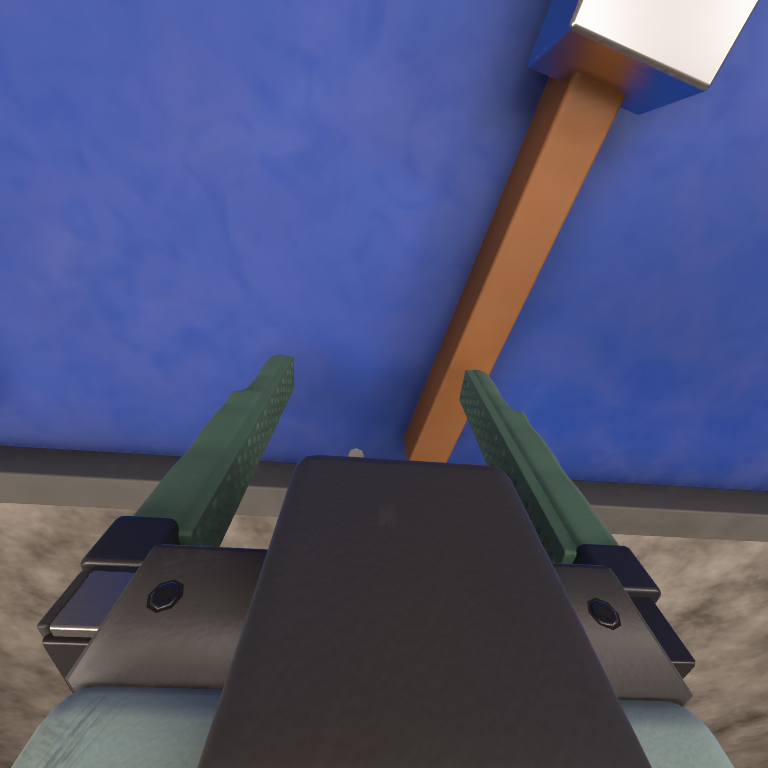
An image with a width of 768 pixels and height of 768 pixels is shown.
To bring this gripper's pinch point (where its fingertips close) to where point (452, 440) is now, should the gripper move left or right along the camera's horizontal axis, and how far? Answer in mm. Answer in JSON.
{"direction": "right", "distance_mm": 48}

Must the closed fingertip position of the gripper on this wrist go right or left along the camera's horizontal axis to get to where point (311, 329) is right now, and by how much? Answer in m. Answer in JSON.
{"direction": "left", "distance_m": 0.046}

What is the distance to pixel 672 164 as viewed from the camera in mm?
192

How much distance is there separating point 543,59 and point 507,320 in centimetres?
11.1

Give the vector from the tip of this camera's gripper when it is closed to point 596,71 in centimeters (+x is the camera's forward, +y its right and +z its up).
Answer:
(-2.7, 8.9, 12.4)

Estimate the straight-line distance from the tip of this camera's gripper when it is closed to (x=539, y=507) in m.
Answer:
0.10

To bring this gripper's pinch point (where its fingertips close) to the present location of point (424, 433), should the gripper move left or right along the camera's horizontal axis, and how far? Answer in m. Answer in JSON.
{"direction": "right", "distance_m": 0.029}

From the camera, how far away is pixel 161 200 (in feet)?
0.64

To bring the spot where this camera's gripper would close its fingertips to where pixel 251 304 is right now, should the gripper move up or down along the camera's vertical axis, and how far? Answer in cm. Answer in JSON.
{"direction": "up", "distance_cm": 4.8}

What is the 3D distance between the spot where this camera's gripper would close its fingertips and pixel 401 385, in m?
0.08

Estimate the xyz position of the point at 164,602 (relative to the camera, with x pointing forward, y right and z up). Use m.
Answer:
(0.050, -0.032, -0.032)

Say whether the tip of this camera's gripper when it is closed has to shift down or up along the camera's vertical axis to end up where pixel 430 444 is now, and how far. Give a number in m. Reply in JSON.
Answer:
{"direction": "down", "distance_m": 0.043}

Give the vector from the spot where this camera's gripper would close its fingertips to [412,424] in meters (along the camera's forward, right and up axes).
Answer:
(0.085, 0.023, -0.032)

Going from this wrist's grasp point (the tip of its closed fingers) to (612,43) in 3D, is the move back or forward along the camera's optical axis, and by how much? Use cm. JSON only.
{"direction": "back", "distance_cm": 4.5}

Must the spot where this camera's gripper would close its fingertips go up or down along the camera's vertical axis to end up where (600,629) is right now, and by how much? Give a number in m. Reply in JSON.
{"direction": "down", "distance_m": 0.040}

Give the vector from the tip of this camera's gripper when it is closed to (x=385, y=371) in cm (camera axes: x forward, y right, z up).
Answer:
(7.7, 0.3, 0.6)

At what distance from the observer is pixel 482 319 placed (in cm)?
19.4

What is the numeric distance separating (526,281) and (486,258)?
2.5cm

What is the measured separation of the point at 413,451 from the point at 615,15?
216 millimetres

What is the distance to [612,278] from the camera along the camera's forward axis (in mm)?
219
